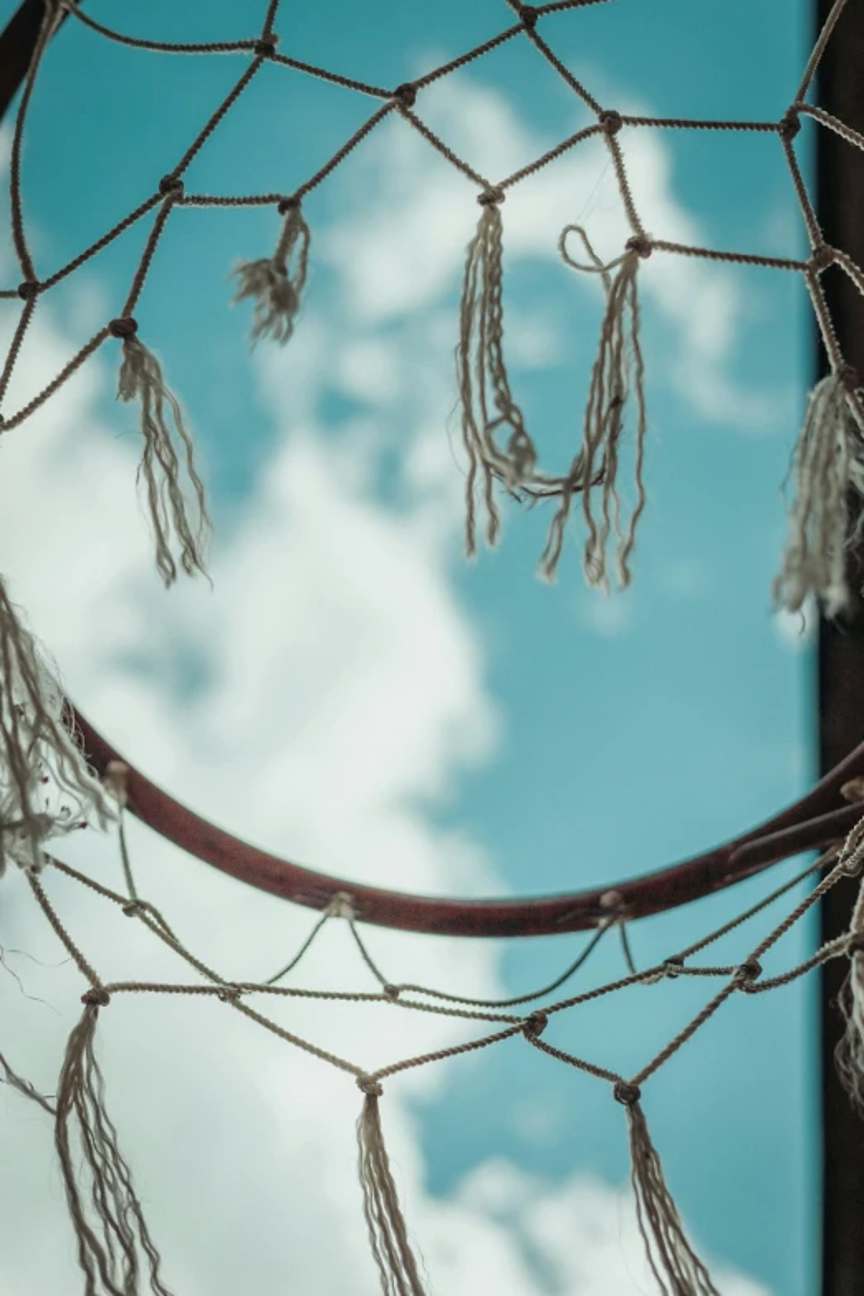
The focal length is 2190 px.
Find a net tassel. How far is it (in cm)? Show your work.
Location: (487, 379)
Edges: (480, 194), (490, 545)
Span in the image = sqrt((490 - 480)**2 + (545 - 194)**2) = 351 px
Actual span ~ 12.0 cm
Depth = focal length * actual span / span in the image = 2190 * 12.0 / 351 = 74.9 cm
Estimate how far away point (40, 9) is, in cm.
76.1
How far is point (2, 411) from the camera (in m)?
0.763
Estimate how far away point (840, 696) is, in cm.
86.8
